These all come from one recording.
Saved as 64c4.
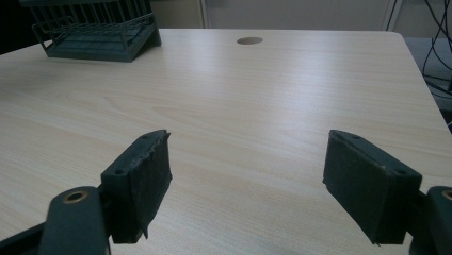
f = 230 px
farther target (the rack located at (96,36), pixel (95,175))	The rack located at (96,36).
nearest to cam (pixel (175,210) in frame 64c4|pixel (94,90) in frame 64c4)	Pixel (175,210) in frame 64c4.
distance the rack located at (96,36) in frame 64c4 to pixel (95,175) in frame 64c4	382 mm.
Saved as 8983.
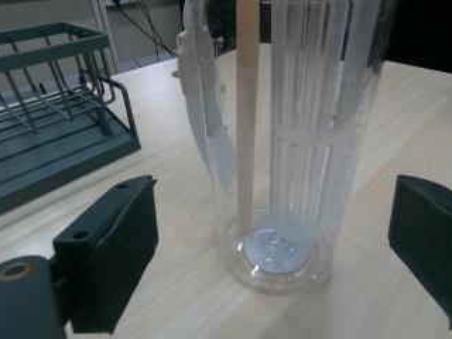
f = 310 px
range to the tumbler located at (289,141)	116 mm.
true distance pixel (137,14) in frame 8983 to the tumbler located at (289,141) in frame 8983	1672 mm.
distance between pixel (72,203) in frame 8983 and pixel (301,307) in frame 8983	179 mm.
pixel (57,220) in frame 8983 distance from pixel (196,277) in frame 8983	114 mm.
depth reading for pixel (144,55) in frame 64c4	417 mm.
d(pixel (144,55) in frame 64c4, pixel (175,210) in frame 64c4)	340 mm.
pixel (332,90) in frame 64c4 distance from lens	259 mm.
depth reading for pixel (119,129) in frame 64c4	237 mm.
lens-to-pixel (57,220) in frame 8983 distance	223 mm.
